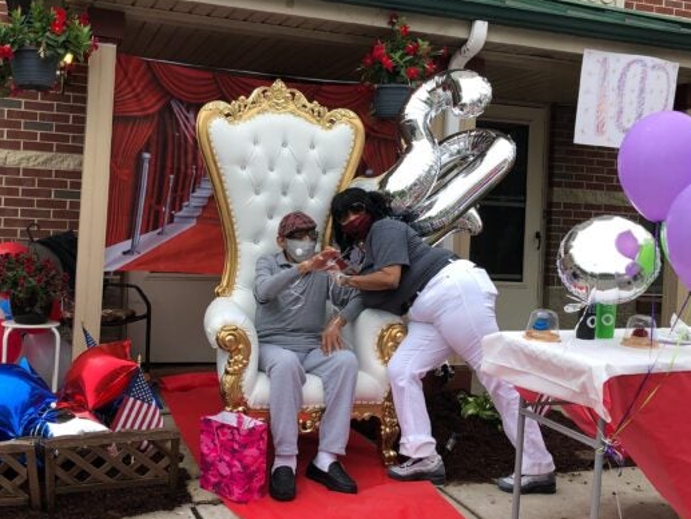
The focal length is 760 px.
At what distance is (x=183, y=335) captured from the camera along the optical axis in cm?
618

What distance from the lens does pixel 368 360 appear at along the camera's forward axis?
3.97 meters

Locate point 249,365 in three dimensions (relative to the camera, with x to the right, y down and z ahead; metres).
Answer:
(-0.47, 0.52, 3.65)

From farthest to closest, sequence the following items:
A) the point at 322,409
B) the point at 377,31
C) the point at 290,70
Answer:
the point at 290,70 → the point at 377,31 → the point at 322,409

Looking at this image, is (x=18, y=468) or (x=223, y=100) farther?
(x=223, y=100)

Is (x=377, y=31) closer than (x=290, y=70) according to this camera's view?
Yes

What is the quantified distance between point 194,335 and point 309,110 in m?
2.43

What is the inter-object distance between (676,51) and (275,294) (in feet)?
11.5

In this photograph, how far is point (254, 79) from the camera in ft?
16.7

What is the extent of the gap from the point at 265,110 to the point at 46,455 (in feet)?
7.67

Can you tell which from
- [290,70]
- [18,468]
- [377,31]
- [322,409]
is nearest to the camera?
[18,468]

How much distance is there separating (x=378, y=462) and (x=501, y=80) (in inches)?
143

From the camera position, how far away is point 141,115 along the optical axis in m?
4.64

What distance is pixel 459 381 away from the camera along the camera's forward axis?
544 cm

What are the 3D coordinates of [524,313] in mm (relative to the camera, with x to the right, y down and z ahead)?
(1708, 519, 7395)

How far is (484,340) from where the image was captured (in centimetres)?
338

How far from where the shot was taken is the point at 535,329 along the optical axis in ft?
10.7

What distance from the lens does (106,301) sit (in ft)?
19.2

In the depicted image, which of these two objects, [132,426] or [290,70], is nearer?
[132,426]

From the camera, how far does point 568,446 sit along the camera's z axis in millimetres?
4627

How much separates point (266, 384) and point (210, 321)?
43 centimetres

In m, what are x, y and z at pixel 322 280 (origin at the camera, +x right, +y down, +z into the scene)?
(-0.12, 0.11, 4.02)

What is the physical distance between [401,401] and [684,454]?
1.31 meters
